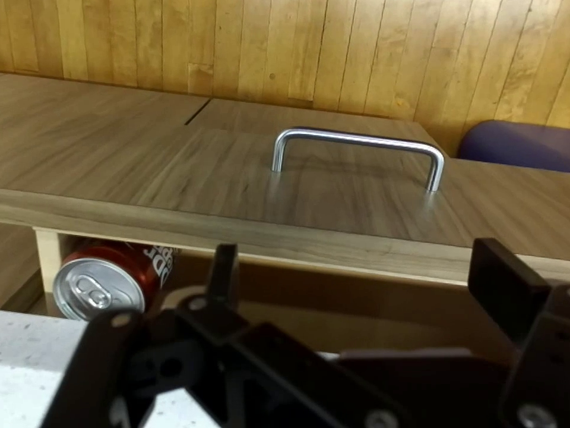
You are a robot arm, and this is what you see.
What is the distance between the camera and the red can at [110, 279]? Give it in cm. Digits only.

23.6

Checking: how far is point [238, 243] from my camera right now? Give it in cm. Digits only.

22.3

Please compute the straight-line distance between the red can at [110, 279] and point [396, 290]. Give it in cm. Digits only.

23.2

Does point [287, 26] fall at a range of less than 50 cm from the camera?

no

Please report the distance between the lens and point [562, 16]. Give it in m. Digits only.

0.890

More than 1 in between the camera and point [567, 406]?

yes

